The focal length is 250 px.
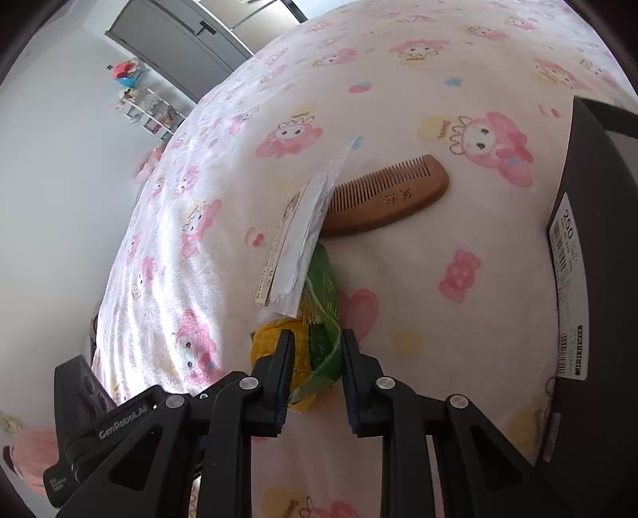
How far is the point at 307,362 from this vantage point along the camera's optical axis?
12.6 centimetres

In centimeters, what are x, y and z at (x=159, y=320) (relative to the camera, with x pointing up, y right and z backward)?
(-6.2, -20.1, -26.8)

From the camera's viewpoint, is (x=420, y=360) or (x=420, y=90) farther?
(x=420, y=90)

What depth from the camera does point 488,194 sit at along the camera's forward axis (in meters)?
0.13

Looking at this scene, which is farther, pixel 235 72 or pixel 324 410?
pixel 235 72

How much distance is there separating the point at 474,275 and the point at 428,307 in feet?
0.11

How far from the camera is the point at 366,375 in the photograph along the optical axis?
8.1 centimetres

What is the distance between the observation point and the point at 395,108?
19.7 cm

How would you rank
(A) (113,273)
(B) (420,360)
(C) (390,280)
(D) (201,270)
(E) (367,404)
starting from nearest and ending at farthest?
1. (E) (367,404)
2. (B) (420,360)
3. (C) (390,280)
4. (D) (201,270)
5. (A) (113,273)

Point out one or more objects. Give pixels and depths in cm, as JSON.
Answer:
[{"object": "yellow-and-green snack packet", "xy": [315, 339], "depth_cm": 12.6}, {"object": "pink cartoon-print blanket", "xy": [399, 100], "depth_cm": 19.8}]

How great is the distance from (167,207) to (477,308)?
0.49 meters

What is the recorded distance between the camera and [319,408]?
148mm

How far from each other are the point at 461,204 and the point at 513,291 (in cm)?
6.7

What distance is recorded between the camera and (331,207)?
0.621 feet

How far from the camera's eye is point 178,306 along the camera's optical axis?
25.6cm

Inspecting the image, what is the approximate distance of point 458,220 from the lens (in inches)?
5.45

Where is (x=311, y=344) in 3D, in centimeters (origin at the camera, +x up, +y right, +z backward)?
(-3.8, -0.2, -12.7)

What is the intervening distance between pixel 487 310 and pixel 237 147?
0.37 meters
